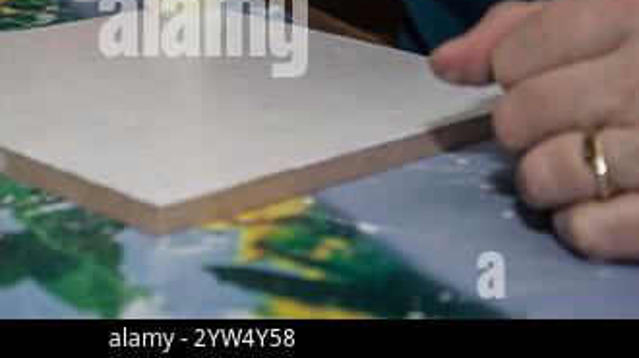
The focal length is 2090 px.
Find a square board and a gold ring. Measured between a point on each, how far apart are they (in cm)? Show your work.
Square board: pixel (159, 119), depth: about 79.8 cm
Gold ring: pixel (599, 165), depth: about 71.0 cm
Offset across the image: about 15.2 cm
Depth offset = 79.8 - 71.0 = 8.8 cm
Total distance = sqrt(offset across the image^2 + depth offset^2) = sqrt(15.2^2 + 8.8^2) = 17.6 cm
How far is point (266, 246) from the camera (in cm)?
72.4
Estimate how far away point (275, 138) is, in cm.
78.2
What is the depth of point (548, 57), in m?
0.721
